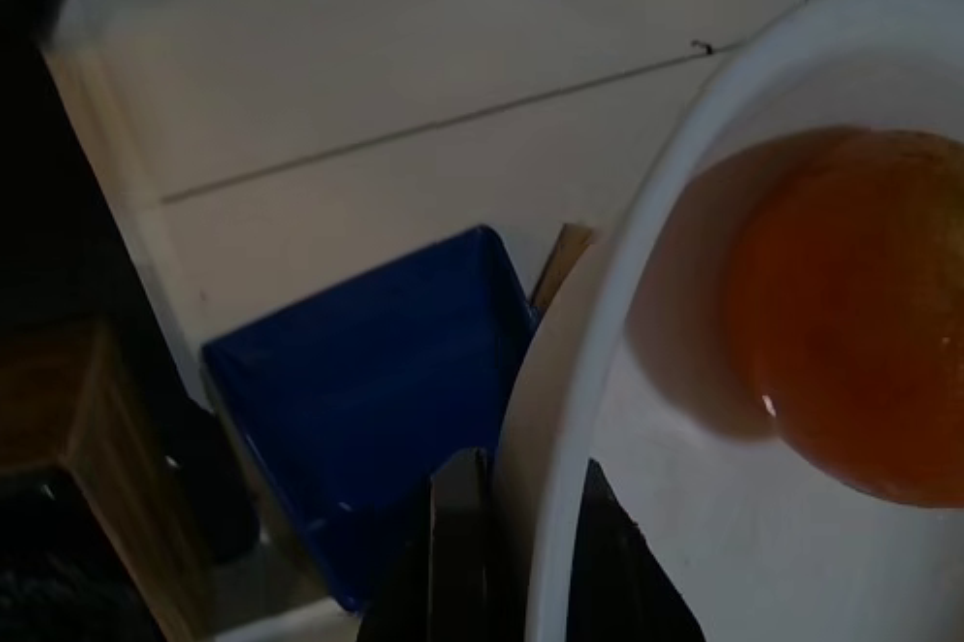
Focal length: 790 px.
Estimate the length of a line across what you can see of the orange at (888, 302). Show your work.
True size ≈ 5.7 cm
Edges: (888, 132), (888, 499)
Size in pixels = 499 - 132 = 367 px
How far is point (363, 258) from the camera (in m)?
0.703
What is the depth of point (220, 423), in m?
0.781
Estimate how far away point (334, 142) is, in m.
0.620
